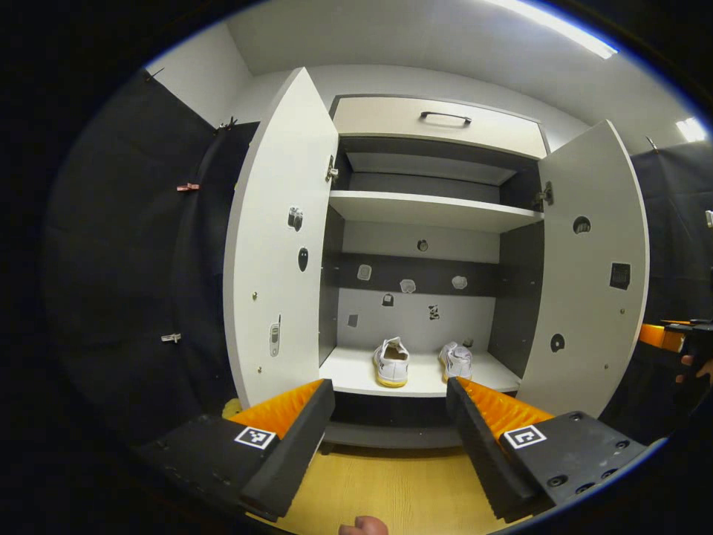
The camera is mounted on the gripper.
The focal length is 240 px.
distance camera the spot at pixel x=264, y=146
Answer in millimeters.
Around 212 mm
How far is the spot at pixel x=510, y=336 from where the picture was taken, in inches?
Around 19.5 in
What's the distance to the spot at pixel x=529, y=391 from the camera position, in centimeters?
Around 33.5 cm
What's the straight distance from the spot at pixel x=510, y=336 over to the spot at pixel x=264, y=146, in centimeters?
Around 67.1 cm
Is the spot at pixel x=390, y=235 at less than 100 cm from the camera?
Yes
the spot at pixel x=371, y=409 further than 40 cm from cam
Yes
